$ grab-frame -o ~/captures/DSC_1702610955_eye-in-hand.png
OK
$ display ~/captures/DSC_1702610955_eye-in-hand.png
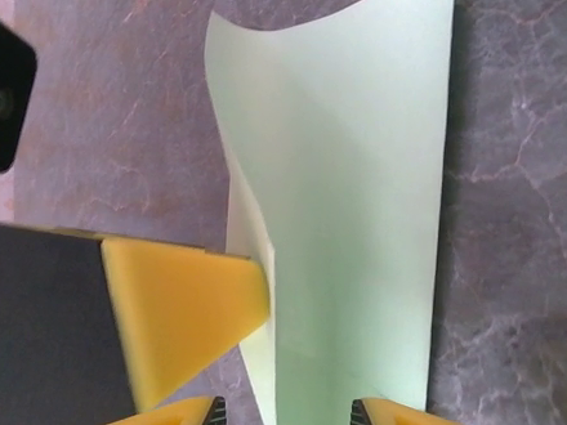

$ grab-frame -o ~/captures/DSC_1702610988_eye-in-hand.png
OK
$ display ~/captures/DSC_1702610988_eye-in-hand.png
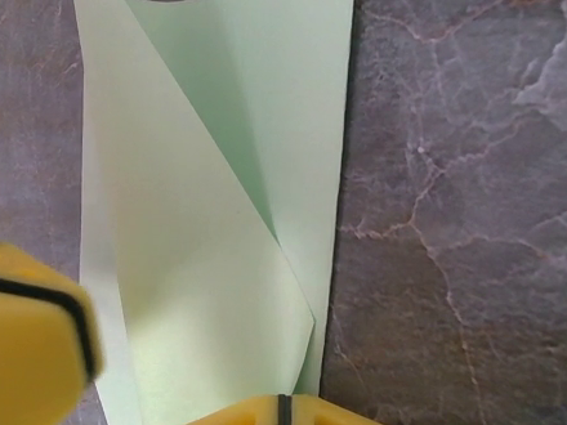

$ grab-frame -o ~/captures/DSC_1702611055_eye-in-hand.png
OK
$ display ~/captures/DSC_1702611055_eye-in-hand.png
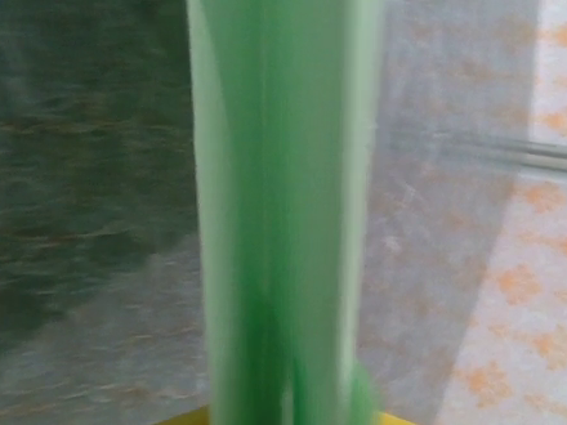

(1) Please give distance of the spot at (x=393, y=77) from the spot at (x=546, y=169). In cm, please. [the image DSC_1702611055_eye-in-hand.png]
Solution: 59.9 centimetres.
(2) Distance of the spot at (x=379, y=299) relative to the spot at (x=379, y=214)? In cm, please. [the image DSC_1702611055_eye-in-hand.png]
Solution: 5.5 centimetres.
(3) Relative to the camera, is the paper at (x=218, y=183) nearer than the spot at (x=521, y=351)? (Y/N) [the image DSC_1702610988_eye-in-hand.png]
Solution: N.
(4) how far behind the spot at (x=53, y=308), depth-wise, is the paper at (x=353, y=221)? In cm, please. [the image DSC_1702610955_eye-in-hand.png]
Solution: 3.4 centimetres.
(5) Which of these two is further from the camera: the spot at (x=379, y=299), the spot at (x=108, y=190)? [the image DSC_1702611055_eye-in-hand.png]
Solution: The spot at (x=379, y=299).
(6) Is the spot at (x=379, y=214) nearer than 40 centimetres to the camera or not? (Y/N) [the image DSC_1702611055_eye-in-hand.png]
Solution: Y.
